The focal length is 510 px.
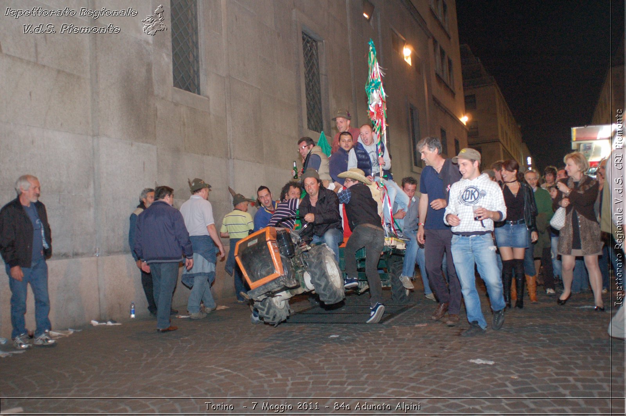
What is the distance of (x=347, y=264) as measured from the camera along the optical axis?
667cm

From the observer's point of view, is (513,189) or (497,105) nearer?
(513,189)

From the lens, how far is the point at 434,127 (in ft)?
91.6

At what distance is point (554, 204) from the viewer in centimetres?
824

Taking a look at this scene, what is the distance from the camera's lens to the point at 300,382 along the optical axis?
429 cm

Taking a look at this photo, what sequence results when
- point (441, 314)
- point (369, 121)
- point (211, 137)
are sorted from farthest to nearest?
point (369, 121), point (211, 137), point (441, 314)

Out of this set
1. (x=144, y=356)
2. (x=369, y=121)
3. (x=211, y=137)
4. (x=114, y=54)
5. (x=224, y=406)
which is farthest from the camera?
(x=369, y=121)

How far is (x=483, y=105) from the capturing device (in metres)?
60.6

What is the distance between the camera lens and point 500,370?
4258 mm

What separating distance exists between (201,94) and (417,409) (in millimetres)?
8481

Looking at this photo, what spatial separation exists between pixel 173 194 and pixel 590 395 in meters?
7.38

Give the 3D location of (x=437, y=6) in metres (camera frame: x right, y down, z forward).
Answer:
(7.98, -12.92, 32.94)

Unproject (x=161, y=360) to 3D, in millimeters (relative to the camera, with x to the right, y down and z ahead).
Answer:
(-1567, 1579, 5328)

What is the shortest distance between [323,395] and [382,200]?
4027 millimetres

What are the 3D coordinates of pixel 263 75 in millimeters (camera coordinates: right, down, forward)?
(-1187, -3201, 12430)

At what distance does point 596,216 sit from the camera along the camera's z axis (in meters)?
7.02

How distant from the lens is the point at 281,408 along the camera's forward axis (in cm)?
371

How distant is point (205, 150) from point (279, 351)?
588 centimetres

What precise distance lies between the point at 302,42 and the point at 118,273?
915cm

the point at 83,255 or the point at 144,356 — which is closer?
the point at 144,356

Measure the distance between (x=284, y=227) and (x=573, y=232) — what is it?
403cm

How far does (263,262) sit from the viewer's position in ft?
18.4
